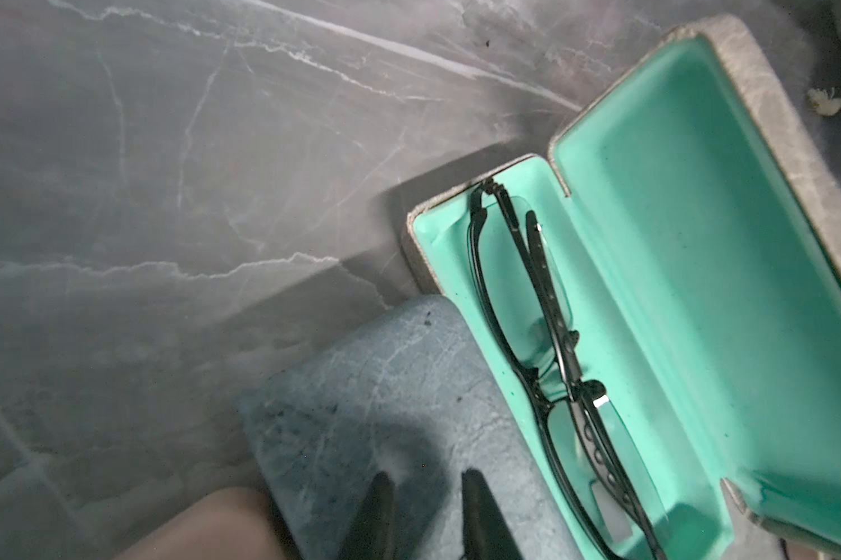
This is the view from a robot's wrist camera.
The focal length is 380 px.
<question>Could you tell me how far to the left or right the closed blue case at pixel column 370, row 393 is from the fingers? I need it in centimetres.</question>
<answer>left by 1.8 centimetres</answer>
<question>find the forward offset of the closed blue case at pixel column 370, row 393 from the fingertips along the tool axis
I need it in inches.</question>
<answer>approx. 0.5 inches</answer>
